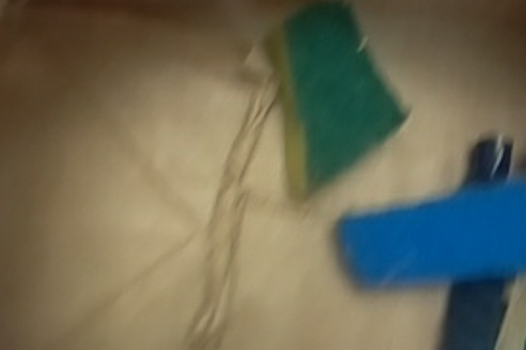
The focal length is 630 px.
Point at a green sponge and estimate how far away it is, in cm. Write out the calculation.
Location: (341, 111)
Edges: (281, 26), (354, 163)
Size in pixels = sqrt((354 - 281)^2 + (163 - 26)^2) = 155 px
Actual size: about 5.1 cm
Depth = focal length * actual size / size in pixels = 630 * 5.1 / 155 = 20.7 cm
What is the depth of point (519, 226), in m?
0.199
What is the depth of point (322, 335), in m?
0.222
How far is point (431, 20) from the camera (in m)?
0.229
